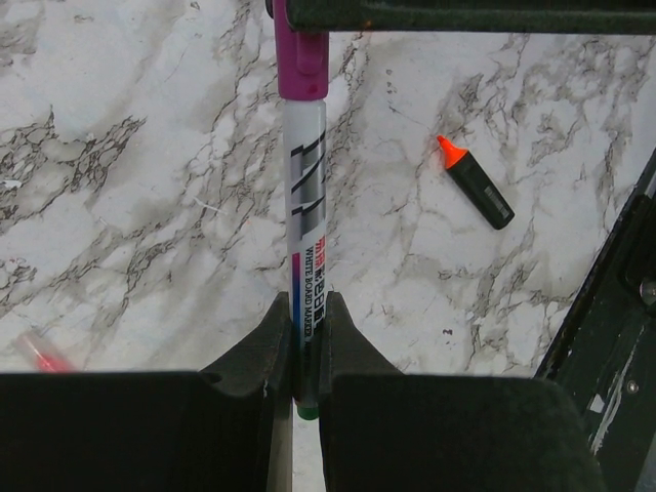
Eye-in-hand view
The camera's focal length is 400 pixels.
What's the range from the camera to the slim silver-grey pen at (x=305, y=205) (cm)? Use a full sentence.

In camera coordinates, the slim silver-grey pen at (x=305, y=205) has a depth of 9.6 cm.

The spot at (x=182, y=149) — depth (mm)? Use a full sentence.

From where the picture was taken, the spot at (x=182, y=149) is about 289 mm away.

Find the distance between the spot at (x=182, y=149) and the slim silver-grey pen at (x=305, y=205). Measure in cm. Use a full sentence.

Between the spot at (x=182, y=149) and the slim silver-grey pen at (x=305, y=205), the distance is 22.7 cm.

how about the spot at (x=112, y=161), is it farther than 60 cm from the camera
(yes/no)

No

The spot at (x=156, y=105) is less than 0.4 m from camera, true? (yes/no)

Yes

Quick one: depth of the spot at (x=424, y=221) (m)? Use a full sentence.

From the lens, the spot at (x=424, y=221) is about 0.342 m away.

